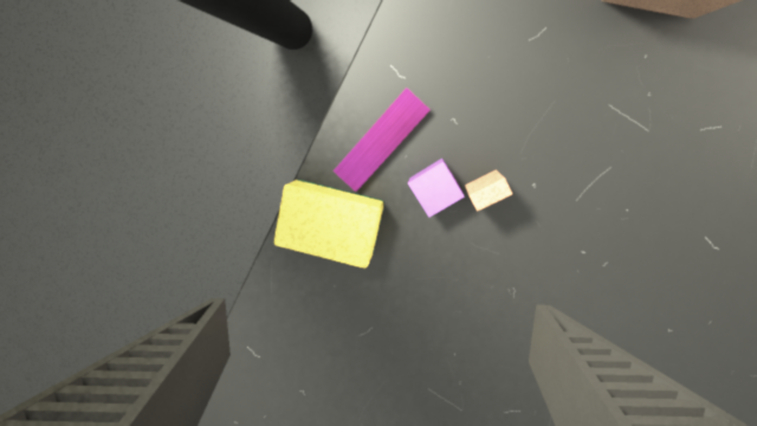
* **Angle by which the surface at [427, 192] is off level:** 0°
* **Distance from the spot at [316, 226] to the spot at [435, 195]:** 4.4 inches
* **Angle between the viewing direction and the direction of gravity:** 13°
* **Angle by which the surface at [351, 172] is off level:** 0°
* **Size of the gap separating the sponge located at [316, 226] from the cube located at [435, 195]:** 1.3 inches
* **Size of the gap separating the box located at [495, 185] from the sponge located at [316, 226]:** 3.1 inches
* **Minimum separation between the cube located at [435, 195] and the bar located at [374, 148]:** 1.2 inches
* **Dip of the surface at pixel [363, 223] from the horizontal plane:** 0°
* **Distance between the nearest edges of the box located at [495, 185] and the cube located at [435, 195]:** 0.2 inches
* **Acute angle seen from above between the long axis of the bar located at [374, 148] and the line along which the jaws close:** 49°
